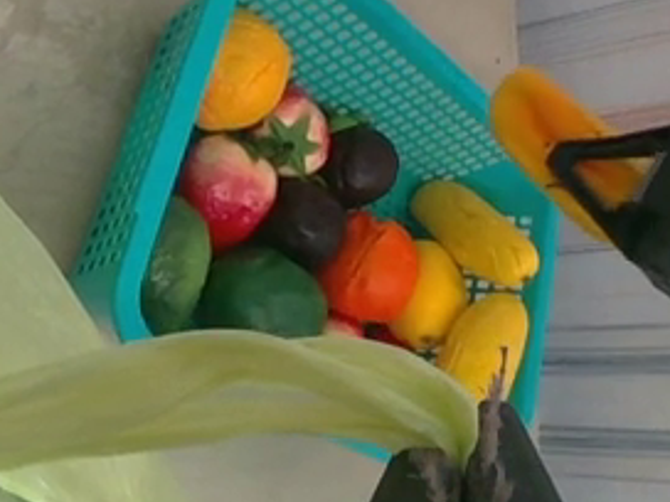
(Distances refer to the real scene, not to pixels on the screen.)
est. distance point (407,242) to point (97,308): 24.0 cm
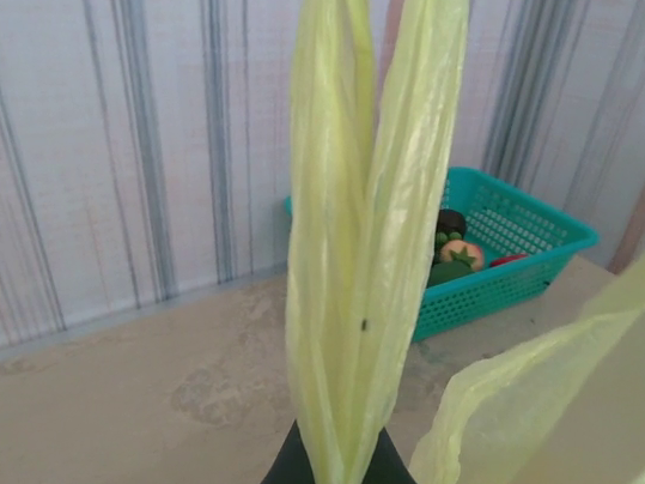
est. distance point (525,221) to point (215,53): 49.1 cm
